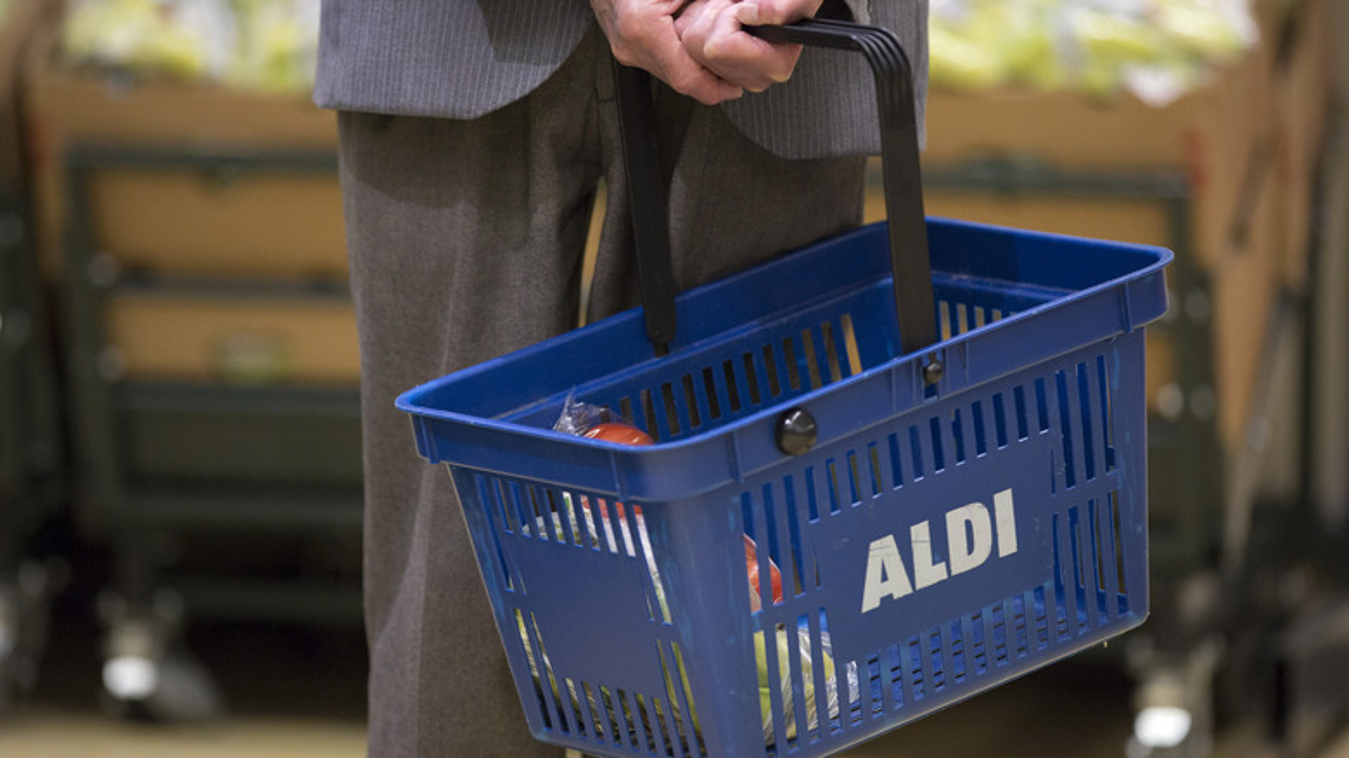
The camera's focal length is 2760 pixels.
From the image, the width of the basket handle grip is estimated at 0.2 meters.
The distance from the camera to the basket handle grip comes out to 2.2 meters.
